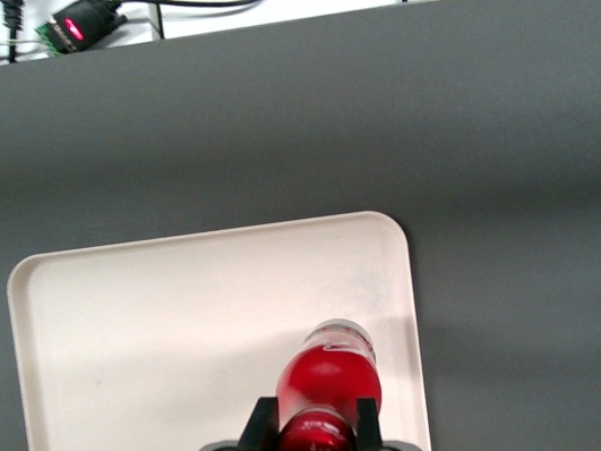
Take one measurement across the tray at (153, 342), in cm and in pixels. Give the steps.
Physical span: about 38.2 cm
Edge pixels: (20, 382), (417, 335)
Span in the image = sqrt((417 - 20)^2 + (382 - 335)^2) = 400 px
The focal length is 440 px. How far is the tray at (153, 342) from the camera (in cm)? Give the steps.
Depth = focal length * physical span / span in the image = 440 * 38.2 / 400 = 42.0 cm
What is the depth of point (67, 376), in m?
0.416
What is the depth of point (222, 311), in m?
0.404
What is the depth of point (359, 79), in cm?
39.2
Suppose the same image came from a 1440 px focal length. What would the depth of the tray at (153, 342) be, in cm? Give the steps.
Depth = focal length * physical span / span in the image = 1440 * 38.2 / 400 = 137.5 cm
